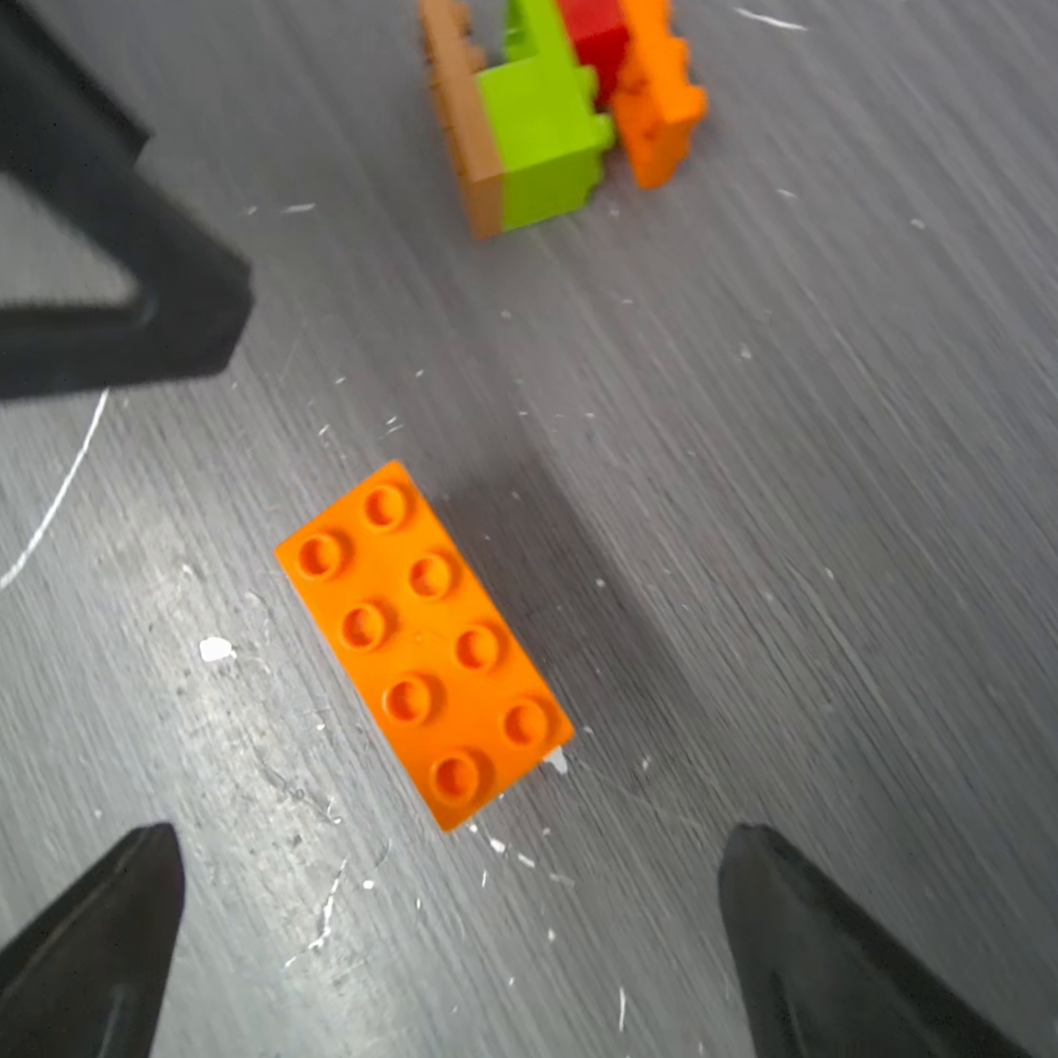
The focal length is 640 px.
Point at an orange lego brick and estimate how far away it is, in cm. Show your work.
Pixel: (468, 714)
Endpoints: (331, 507), (512, 784)
Span in the image = √((512 - 331)² + (784 - 507)²) = 331 px
Physical span ≈ 6.0 cm
Distance = focal length · physical span / span in the image = 640 · 6.0 / 331 = 11.6 cm
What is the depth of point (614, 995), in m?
0.176
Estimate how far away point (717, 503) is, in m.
0.196
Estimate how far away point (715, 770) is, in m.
0.183
